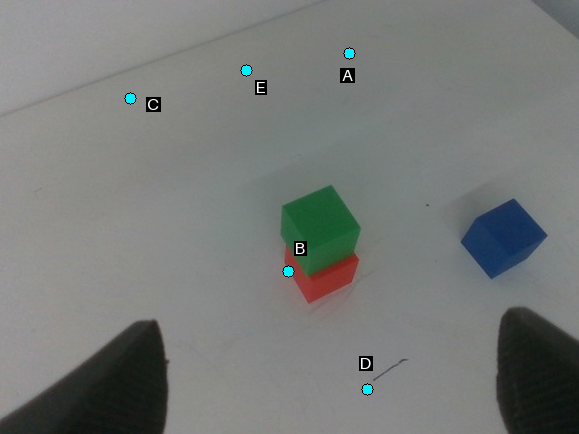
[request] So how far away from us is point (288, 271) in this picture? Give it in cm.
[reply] 54.7
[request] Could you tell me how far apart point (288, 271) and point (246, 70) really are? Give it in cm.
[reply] 29.3
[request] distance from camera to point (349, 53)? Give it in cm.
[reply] 72.3
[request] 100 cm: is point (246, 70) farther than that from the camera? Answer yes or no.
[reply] no
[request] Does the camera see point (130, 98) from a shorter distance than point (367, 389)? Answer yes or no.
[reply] no
